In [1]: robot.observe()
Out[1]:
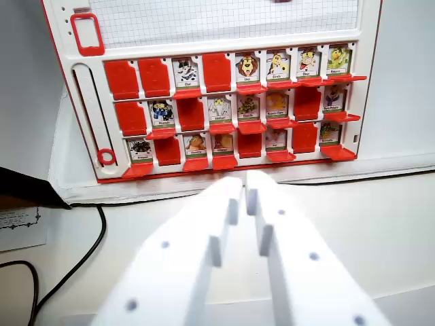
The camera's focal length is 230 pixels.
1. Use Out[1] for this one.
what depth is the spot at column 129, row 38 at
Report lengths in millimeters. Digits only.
220
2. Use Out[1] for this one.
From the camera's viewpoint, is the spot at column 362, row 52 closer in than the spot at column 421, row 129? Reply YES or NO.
YES.
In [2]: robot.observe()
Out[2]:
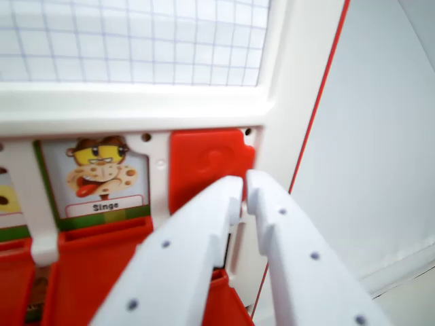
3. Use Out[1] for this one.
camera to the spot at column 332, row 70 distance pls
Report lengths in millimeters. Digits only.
249
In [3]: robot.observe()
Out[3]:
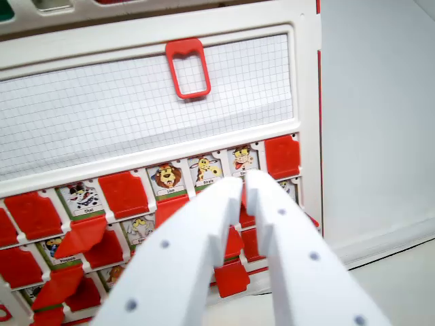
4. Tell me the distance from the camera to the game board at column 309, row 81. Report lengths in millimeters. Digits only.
172
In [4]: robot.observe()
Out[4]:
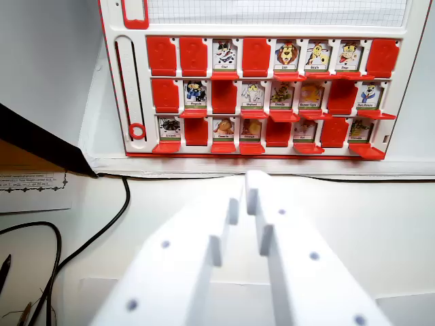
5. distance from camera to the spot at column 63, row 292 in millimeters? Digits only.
245
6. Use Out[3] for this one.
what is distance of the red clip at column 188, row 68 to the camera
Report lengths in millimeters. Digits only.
155
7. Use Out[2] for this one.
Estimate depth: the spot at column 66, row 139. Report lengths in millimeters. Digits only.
60
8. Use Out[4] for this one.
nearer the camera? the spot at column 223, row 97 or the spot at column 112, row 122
spot at column 223, row 97
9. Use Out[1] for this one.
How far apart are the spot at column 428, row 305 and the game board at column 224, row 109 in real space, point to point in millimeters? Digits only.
298
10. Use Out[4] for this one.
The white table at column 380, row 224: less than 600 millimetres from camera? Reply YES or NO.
YES.
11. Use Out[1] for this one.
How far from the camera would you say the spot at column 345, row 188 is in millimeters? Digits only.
292
